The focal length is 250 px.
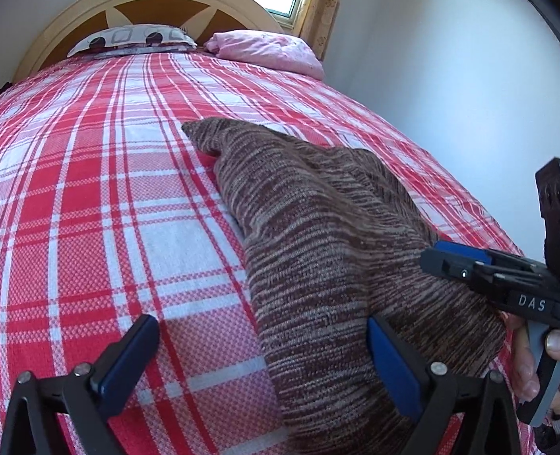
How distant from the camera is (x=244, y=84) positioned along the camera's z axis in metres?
0.50

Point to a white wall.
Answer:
(444, 76)

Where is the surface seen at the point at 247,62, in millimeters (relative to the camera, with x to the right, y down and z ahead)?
(-130, -753, 914)

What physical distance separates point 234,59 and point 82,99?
81.5 centimetres

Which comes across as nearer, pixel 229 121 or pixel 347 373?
pixel 347 373

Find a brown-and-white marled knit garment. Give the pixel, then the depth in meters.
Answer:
(326, 235), 0.108 meters

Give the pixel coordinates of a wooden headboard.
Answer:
(146, 5)

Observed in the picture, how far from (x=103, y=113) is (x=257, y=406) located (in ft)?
1.17

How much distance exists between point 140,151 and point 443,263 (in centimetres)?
26.6

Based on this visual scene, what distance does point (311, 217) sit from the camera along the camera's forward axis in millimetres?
112

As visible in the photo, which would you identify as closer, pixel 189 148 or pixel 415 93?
pixel 189 148

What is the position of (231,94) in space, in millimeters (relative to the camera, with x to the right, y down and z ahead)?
(-87, -259, 413)

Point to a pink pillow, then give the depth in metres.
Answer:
(266, 50), 0.937 metres

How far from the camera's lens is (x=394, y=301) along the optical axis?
11.9 centimetres

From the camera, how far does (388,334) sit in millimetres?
84

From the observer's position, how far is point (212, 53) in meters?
0.95

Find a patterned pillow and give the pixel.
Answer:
[131, 41]

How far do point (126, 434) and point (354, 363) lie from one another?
0.10m

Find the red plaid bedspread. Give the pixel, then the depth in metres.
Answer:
(107,215), 0.132 metres

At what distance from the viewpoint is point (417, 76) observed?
1310 millimetres

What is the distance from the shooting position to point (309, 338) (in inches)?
3.52

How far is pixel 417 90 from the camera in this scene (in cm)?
134.5

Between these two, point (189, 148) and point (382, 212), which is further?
point (189, 148)
